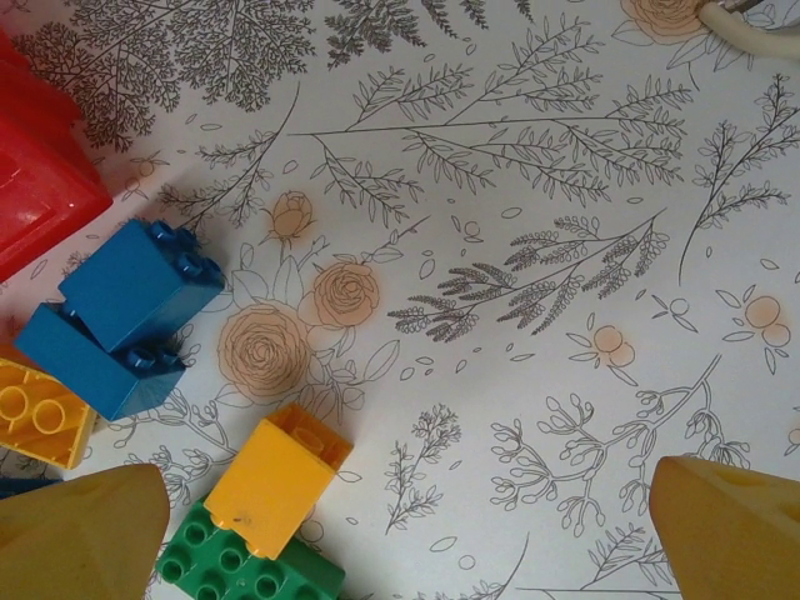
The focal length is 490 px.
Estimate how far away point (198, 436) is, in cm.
20.1
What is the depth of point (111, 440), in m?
0.20
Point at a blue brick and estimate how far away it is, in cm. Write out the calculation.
Position in the image: (145, 281)
Edges: (91, 330), (196, 237)
Size in pixels = sqrt((196 - 91)^2 + (330 - 237)^2) = 140 px
Real size ≈ 5.1 cm
Depth = focal length * real size / size in pixels = 490 * 5.1 / 140 = 17.9 cm
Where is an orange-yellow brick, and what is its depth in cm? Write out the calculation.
Position in the image: (293, 455)
Edges: (238, 533), (317, 420)
Size in pixels = sqrt((317 - 238)^2 + (533 - 420)^2) = 138 px
Real size ≈ 4.7 cm
Depth = focal length * real size / size in pixels = 490 * 4.7 / 138 = 16.7 cm
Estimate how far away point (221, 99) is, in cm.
20.4
